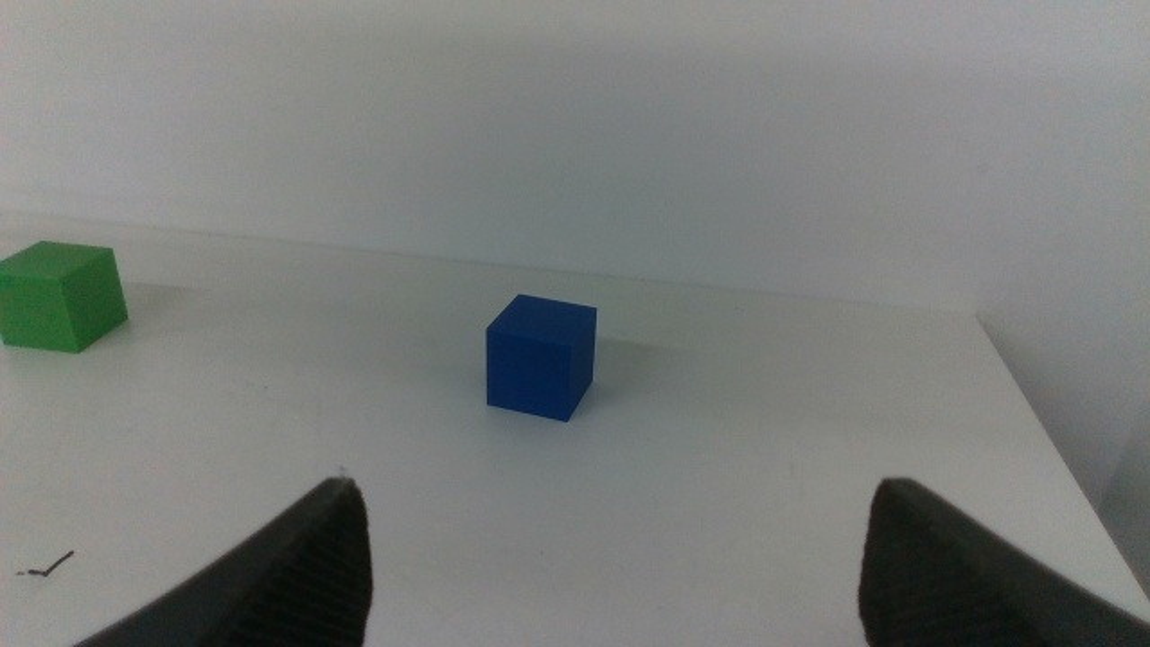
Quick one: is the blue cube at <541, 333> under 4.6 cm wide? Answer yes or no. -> No.
